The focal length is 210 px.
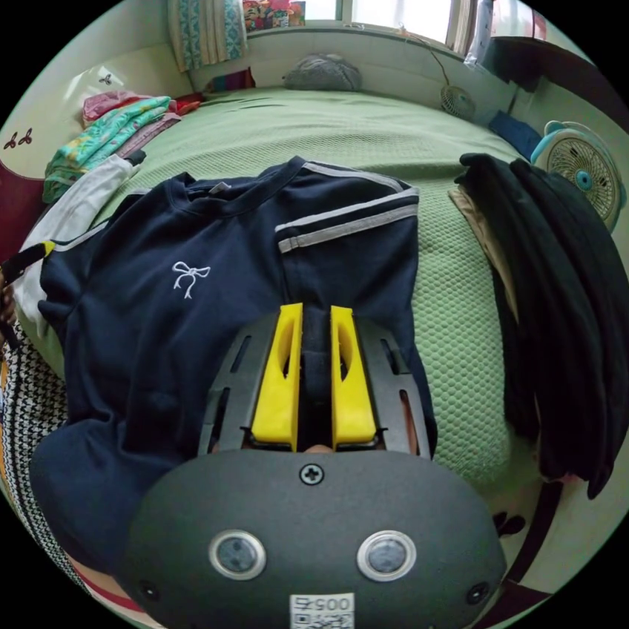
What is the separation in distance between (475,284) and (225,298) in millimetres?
231

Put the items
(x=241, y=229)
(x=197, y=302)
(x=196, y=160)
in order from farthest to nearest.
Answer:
(x=196, y=160) → (x=241, y=229) → (x=197, y=302)

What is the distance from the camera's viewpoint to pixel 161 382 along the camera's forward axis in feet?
0.446

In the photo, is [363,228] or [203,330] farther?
[363,228]

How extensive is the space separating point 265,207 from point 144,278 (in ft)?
0.480

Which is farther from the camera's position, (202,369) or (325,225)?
(325,225)

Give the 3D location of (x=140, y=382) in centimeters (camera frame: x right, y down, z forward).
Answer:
(-14.6, 5.6, 13.1)

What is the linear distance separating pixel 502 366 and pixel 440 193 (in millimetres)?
227

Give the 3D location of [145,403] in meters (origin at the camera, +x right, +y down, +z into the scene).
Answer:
(-0.138, 0.072, 0.126)

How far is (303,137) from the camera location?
0.295m

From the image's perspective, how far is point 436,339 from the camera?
145mm

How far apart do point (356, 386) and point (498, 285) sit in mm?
197

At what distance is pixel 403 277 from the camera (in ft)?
0.521

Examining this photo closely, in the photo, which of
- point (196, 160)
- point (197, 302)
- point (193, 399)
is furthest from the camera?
point (196, 160)

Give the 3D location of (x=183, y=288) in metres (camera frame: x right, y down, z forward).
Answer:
(-0.118, -0.023, 0.164)

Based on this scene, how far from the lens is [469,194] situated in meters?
0.189

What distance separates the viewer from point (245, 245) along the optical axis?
184mm

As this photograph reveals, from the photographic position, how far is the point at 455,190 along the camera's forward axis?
0.705 feet

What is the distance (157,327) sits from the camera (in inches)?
5.82

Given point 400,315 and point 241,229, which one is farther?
point 241,229

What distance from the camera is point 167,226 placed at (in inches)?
7.68

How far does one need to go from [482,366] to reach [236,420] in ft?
0.581

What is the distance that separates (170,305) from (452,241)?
28.4 centimetres
